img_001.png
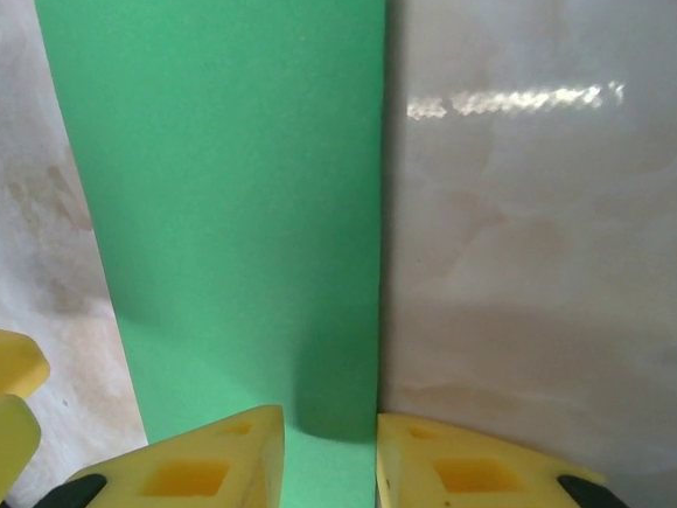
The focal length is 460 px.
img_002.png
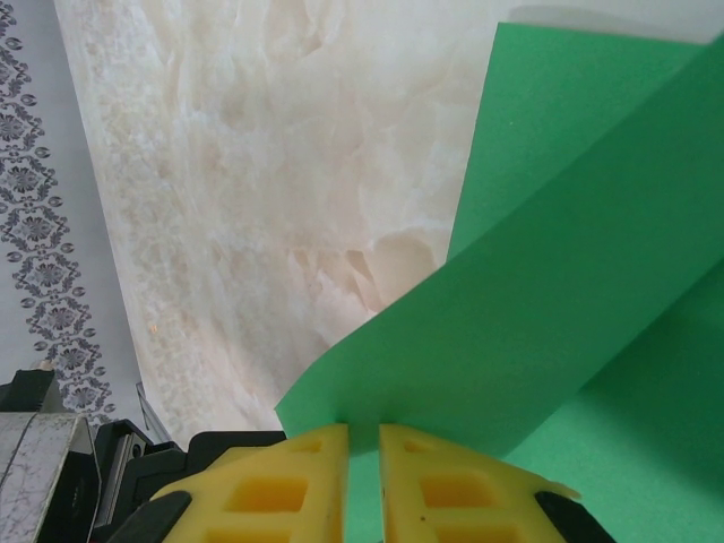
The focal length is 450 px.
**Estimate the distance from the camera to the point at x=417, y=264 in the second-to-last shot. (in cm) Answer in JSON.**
{"result_cm": 7.3}

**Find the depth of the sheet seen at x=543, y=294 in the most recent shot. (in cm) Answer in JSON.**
{"result_cm": 8.0}

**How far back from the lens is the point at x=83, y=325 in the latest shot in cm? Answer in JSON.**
{"result_cm": 57.8}

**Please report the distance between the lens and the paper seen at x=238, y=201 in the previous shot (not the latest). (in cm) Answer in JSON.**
{"result_cm": 9.0}

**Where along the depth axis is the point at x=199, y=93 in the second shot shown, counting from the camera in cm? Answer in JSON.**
{"result_cm": 21.5}

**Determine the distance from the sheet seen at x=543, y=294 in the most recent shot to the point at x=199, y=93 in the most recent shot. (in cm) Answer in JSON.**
{"result_cm": 19.8}

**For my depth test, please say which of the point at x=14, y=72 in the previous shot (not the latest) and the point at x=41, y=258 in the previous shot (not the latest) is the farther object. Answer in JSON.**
{"result": "point at x=41, y=258 in the previous shot (not the latest)"}

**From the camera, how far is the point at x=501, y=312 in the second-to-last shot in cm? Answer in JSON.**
{"result_cm": 6.7}

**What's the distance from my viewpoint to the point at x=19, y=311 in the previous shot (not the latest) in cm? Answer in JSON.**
{"result_cm": 19.7}

